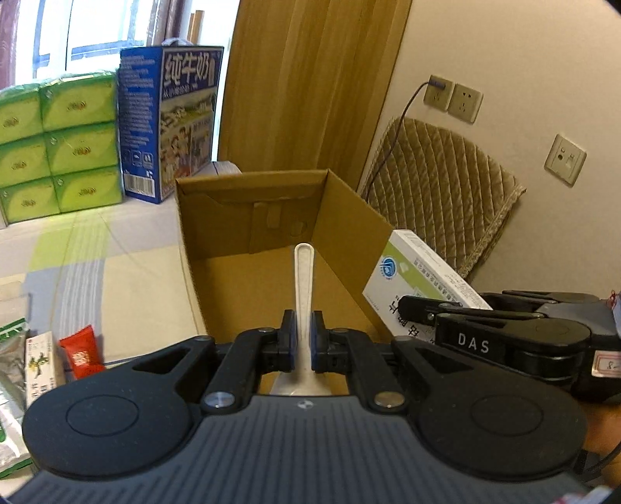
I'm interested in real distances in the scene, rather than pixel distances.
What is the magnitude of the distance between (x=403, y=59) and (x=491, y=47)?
0.29 m

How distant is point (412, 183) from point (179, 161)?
0.57 m

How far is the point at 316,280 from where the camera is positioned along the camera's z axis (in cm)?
41.1

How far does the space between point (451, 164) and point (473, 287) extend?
0.33m

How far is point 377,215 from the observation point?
0.33 m

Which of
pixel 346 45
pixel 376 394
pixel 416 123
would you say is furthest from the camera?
pixel 416 123

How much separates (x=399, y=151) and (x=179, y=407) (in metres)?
0.80

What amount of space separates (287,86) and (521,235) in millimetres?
660

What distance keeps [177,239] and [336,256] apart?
24.3 cm

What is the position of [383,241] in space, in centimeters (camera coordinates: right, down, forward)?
(8.9, -0.7, 32.4)

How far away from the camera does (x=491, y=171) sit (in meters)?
0.53

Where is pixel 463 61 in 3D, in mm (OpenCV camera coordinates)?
(406, -478, 549)

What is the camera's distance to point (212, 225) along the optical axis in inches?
14.22

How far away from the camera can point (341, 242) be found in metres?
0.40

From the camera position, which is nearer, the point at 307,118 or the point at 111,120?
the point at 111,120

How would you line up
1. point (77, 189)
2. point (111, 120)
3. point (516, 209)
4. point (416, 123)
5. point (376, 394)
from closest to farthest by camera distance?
point (376, 394) → point (111, 120) → point (77, 189) → point (516, 209) → point (416, 123)

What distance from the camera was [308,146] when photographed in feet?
2.52

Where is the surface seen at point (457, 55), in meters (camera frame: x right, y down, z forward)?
(0.395, -0.501, 0.557)

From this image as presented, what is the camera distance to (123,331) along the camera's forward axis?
0.911ft

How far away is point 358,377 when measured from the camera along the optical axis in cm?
7.0

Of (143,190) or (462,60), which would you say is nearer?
(143,190)

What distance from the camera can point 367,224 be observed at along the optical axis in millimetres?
345

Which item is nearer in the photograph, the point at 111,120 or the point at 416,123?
the point at 111,120
